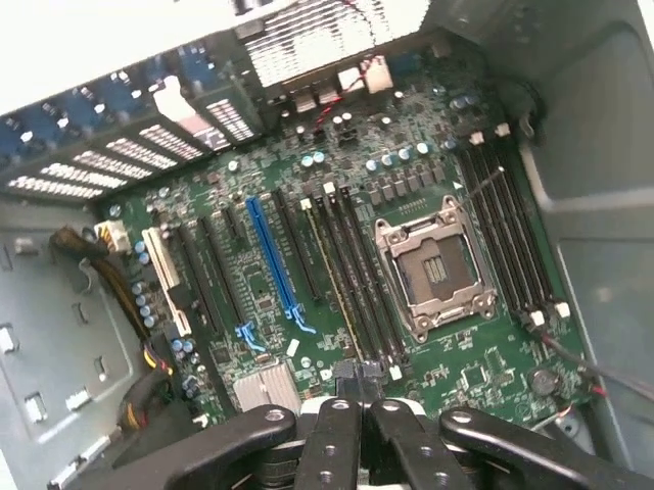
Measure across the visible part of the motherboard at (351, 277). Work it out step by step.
Physical size ≈ 30.7 cm
Opposite edges: (170, 343), (536, 211)
Apparent size = √((536 - 170)² + (343 - 211)²) = 389 px
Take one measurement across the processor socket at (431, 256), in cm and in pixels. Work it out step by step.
Physical size ≈ 8.4 cm
Opposite edges: (418, 218), (453, 320)
Apparent size = √((453 - 418)² + (320 - 218)²) = 108 px
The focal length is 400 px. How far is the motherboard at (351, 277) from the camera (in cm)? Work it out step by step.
Depth = focal length · physical size / apparent size = 400 · 30.7 / 389 = 31.6 cm
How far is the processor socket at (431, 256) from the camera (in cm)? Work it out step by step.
Depth = focal length · physical size / apparent size = 400 · 8.4 / 108 = 31.1 cm
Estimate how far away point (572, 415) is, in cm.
33.7
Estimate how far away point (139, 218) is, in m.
0.319
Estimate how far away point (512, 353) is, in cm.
32.2
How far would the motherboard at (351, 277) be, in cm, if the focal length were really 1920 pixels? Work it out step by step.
Depth = focal length · physical size / apparent size = 1920 · 30.7 / 389 = 151.5 cm
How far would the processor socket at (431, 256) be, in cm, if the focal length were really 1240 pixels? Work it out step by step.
Depth = focal length · physical size / apparent size = 1240 · 8.4 / 108 = 96.4 cm
